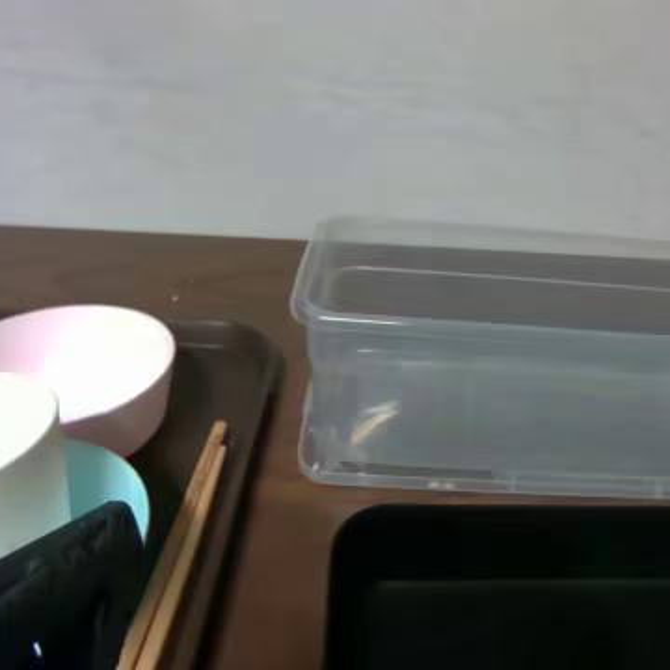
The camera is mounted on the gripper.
Along the approach vector, what's the offset from the TCP to the tub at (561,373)?
Options: 70.9 inches | 34.2 inches | 16.5 inches | 7.9 inches
=> 7.9 inches
Camera distance of the pink bowl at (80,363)?
Options: 22.3 inches | 14.4 inches | 34.5 inches | 9.3 inches
=> 14.4 inches
What planar move lines the claw up with the black bin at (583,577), no forward motion?
Options: right 2.9 inches and up 6.0 inches | left 2.9 inches and down 6.0 inches | right 2.9 inches and down 6.0 inches | left 2.9 inches and up 6.0 inches
=> right 2.9 inches and down 6.0 inches
